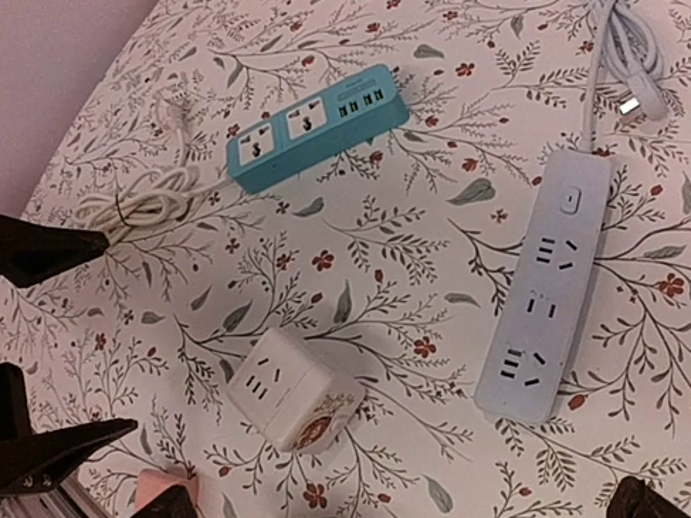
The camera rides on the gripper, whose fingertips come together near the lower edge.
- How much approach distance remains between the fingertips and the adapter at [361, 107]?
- 32.3 centimetres.
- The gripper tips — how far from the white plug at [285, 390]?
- 18.3 centimetres.
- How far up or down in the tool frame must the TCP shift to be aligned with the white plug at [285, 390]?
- Down 8.7 centimetres.
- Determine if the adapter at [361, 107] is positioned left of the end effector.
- Yes.
